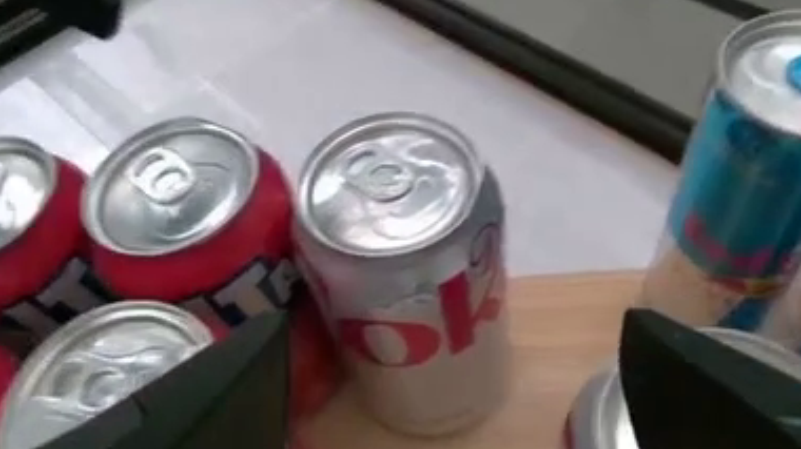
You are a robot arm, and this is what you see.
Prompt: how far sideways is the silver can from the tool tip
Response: Just about 0.8 cm to the left.

